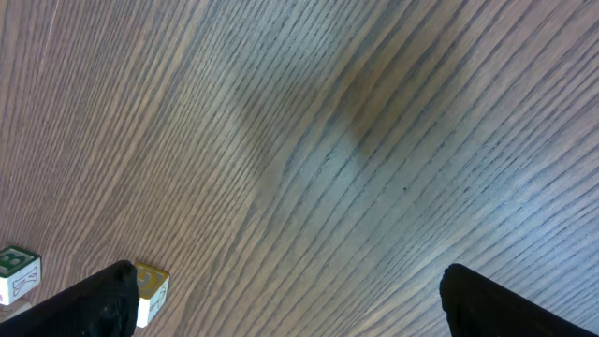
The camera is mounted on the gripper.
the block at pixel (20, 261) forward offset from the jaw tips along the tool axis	13 centimeters.
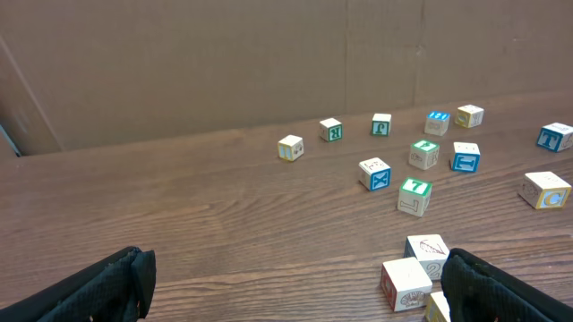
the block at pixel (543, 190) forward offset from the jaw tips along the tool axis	20 centimeters.
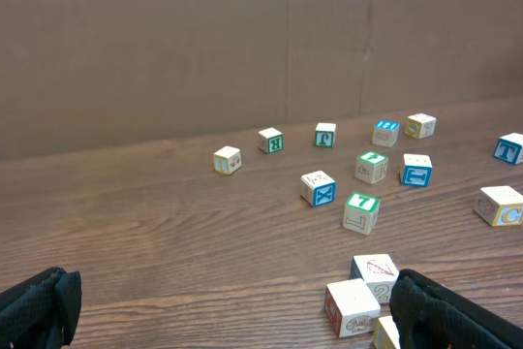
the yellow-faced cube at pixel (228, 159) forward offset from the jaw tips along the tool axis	35 centimeters.
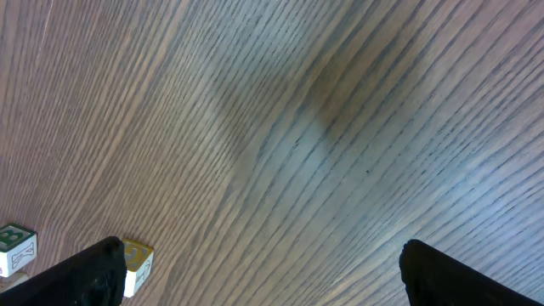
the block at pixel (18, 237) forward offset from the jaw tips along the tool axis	13 centimeters.
